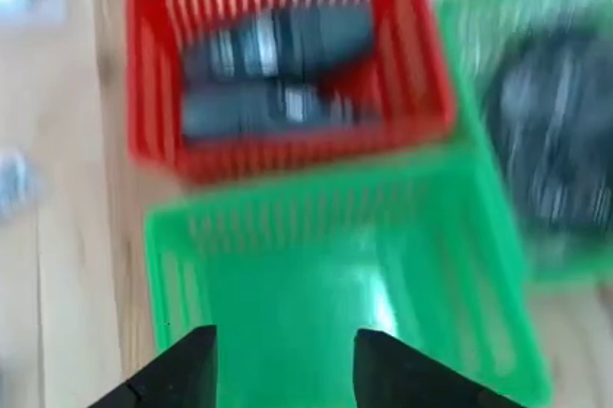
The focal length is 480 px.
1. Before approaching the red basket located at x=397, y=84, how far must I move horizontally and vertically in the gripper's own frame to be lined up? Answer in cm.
In the gripper's frame, pointing the fingers straight at the red basket located at x=397, y=84 calls for a shift of 7.5 cm to the right and 5.6 cm up.
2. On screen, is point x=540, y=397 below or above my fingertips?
In the photo, point x=540, y=397 is below the fingertips.
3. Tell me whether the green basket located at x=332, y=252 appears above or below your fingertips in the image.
The green basket located at x=332, y=252 appears above the fingertips in the image.
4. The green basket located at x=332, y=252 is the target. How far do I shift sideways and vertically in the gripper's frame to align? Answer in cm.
In the tool frame, pointing the fingers straight at the green basket located at x=332, y=252 calls for a shift of 3.9 cm to the right and 3.0 cm down.
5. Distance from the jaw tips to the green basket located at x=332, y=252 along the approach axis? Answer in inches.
Roughly 5.9 in ahead of the tips.
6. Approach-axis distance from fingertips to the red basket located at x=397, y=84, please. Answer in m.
Approximately 0.184 m.
